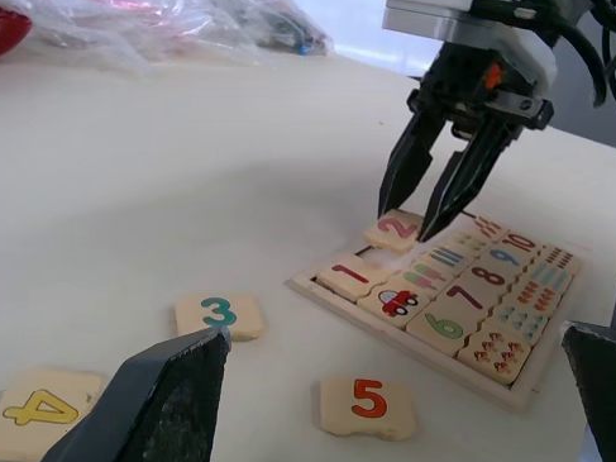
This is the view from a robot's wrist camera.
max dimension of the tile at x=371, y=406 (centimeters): 3.7
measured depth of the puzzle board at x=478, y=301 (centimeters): 27.6
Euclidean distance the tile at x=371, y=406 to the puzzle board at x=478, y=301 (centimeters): 11.2
